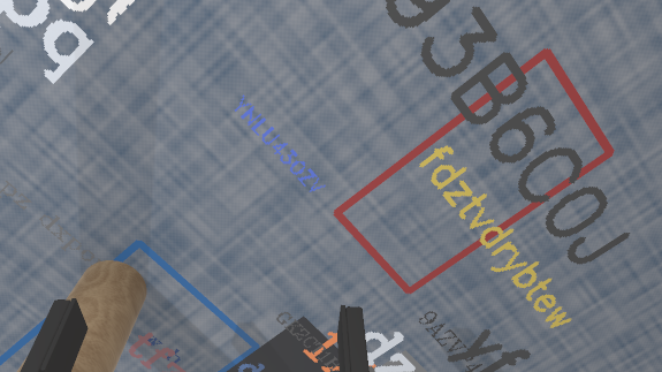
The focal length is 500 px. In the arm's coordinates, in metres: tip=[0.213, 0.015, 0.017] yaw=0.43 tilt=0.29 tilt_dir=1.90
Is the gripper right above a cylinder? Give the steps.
Cylinder: pixel (109, 326)
Where the gripper would land: (230, 226)
Error right in the picture ~ -0.034 m
Error up in the picture ~ -0.019 m
Picture right, in the arm's axes = (cos(yaw), sin(yaw)) = (cos(0.43), sin(0.43)) = (0.909, 0.417)
Picture up, in the arm's axes = (-sin(yaw), cos(yaw)) = (-0.417, 0.909)
Move = error right * picture right + error up * picture up = -0.034 * (0.909, 0.417) + (-0.019) * (-0.417, 0.909) = (-0.023, -0.031) m
Target = tip + move = (0.213, 0.015) + (-0.023, -0.031) = (0.190, -0.016) m
Distance to move = sqrt((-0.023)**2 + (-0.031)**2) = 0.039 m
Lined up (within 0.02 m)? 0.039 >= 0.02, so no
